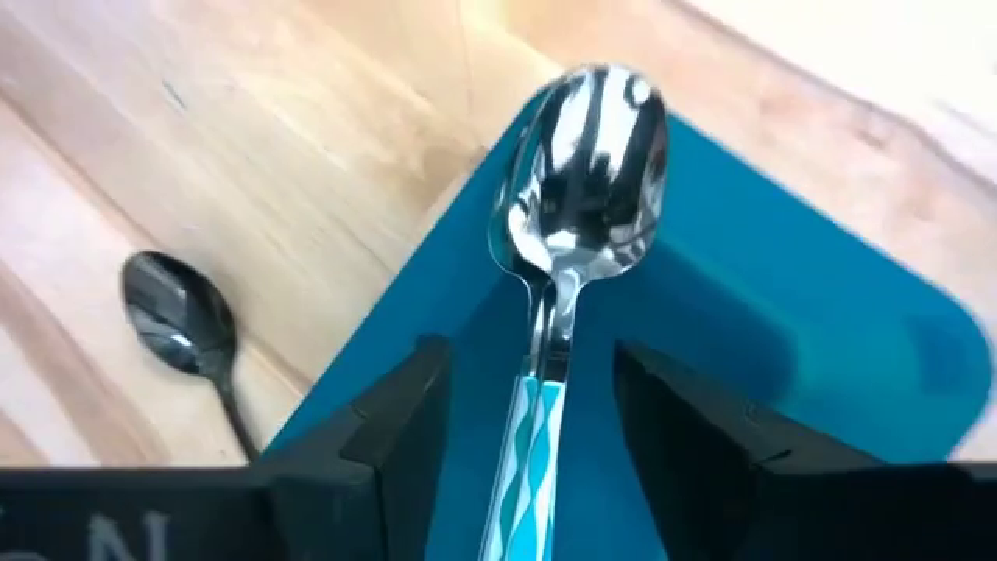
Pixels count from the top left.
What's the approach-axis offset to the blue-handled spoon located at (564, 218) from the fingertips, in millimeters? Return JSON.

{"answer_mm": 28}

